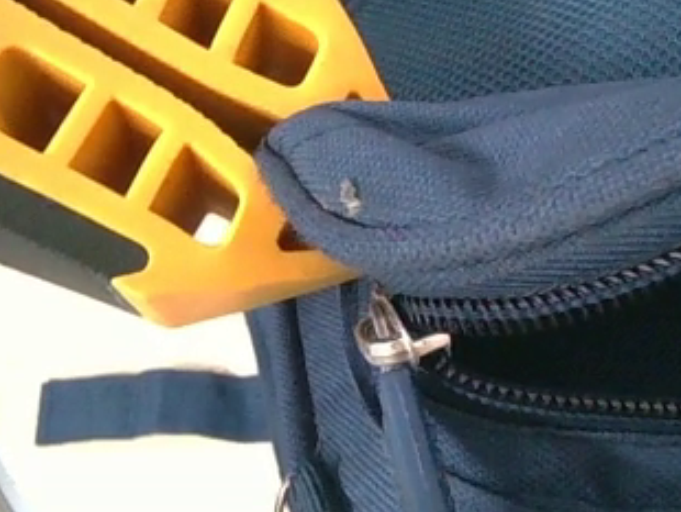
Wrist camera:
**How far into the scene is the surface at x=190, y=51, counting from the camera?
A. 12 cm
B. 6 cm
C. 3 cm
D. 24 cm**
A. 12 cm

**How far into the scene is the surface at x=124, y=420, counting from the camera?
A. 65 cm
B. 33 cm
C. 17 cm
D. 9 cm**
B. 33 cm

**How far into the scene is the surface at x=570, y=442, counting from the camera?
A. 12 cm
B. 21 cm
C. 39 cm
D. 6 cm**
A. 12 cm

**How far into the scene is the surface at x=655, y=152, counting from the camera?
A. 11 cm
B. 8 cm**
B. 8 cm

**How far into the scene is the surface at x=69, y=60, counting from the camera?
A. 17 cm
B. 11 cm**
B. 11 cm

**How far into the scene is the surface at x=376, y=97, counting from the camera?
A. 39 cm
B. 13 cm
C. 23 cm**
B. 13 cm

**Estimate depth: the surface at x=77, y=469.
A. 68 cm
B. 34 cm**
B. 34 cm

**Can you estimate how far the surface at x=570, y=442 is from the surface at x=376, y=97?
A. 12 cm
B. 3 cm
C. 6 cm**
C. 6 cm

